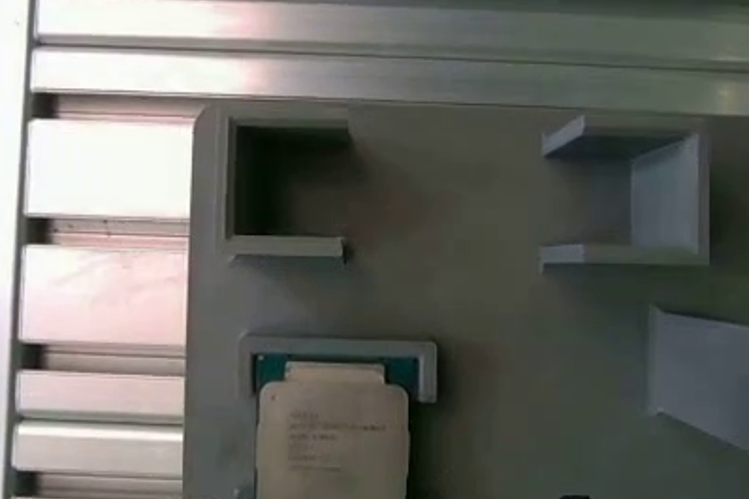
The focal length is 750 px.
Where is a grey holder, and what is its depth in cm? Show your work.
Pixel: (655, 215)
Opposite edges: (624, 115), (624, 262)
Span in the image = 262 - 115 = 147 px
Real span ≈ 3.8 cm
Distance from the camera = focal length * real span / span in the image = 750 * 3.8 / 147 = 19.4 cm
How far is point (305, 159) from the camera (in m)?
0.230
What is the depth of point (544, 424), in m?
0.229
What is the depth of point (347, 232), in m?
0.230
